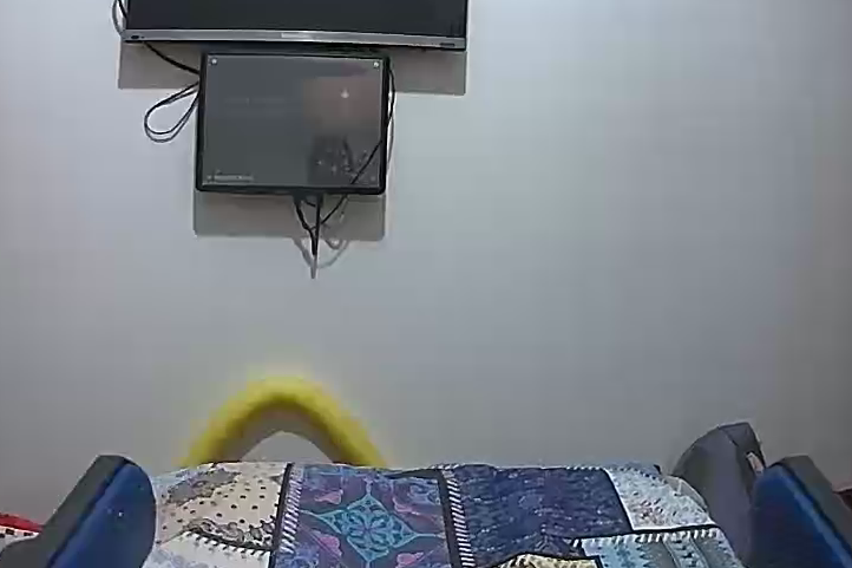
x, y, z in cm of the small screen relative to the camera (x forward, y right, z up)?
143.3, -33.2, 26.6
